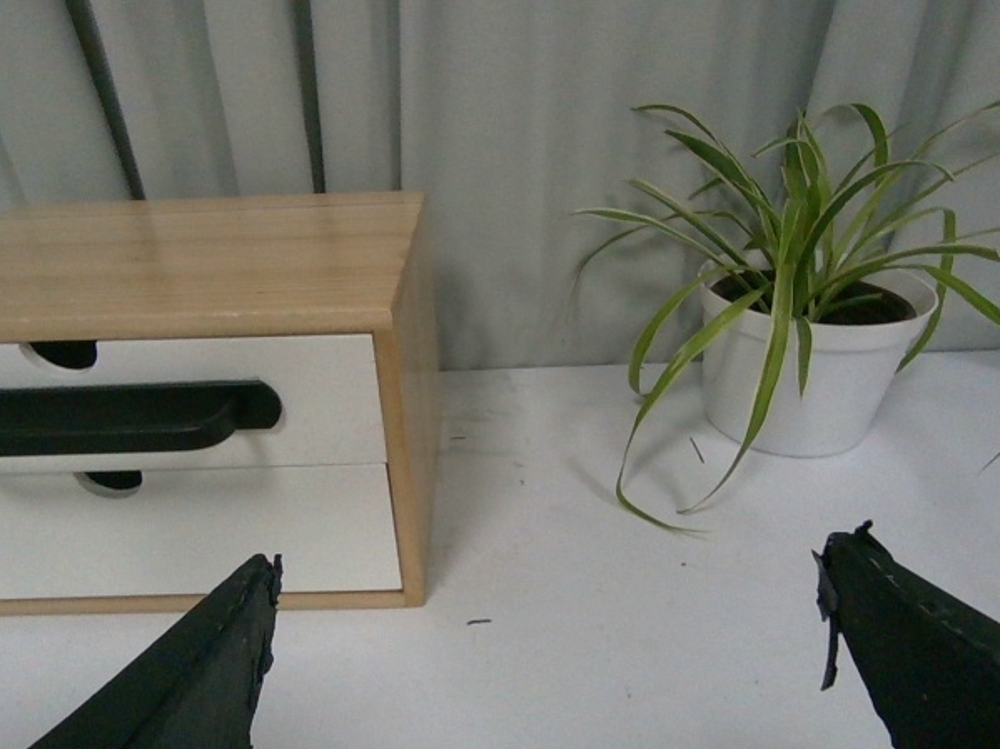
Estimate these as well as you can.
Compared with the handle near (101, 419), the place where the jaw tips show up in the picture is lower.
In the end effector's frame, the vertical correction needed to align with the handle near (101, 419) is 0.09 m down.
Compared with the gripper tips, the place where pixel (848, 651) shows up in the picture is lower.
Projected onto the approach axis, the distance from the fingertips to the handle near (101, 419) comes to 0.20 m.
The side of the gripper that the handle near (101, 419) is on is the left.
